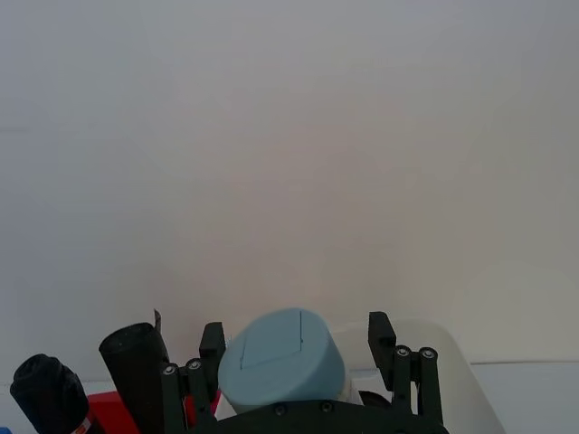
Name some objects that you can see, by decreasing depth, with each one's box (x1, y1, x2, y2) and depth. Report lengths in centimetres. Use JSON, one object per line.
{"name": "red box", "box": [88, 392, 220, 434], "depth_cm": 37.7}
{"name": "black cylindrical tube", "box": [99, 323, 168, 434], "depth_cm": 29.5}
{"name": "black cylindrical tube", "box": [10, 354, 105, 434], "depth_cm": 29.3}
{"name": "light blue capped bottle", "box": [218, 308, 361, 413], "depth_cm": 11.4}

